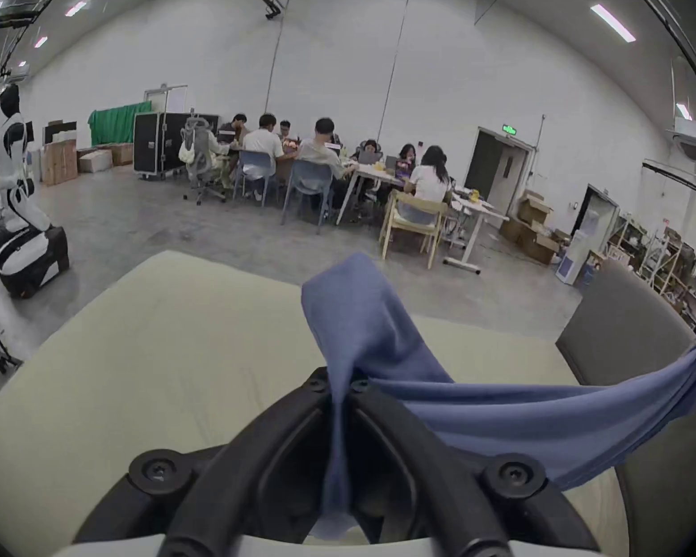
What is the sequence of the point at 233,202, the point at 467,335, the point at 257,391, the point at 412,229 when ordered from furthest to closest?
the point at 233,202 > the point at 412,229 > the point at 467,335 > the point at 257,391

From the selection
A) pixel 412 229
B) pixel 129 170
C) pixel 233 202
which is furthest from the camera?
pixel 129 170

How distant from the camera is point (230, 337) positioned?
68.4cm

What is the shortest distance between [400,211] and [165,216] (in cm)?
270.7

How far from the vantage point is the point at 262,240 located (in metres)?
2.423

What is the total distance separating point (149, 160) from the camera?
10.707 ft

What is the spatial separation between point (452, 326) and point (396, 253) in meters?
1.938

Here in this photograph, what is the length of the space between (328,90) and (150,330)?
207.14 inches

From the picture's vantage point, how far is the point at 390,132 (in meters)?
4.487

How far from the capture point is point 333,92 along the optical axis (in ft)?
13.616

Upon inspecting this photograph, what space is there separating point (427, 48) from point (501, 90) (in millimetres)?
1768

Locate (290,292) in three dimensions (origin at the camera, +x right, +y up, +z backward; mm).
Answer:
(-218, -54, -942)

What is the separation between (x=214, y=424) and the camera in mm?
454

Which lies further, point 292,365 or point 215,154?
point 215,154

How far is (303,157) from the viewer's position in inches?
93.40

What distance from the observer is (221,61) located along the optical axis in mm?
3771

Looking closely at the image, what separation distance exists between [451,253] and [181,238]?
3.225 metres

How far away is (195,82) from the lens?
400.0cm

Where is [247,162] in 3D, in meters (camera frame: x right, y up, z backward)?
(-1.215, 1.395, -2.706)

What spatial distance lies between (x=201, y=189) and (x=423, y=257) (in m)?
3.134

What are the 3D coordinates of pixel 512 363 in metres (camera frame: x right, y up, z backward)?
(0.629, -0.333, -0.814)

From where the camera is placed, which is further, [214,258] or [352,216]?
[352,216]

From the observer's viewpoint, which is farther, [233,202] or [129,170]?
[129,170]
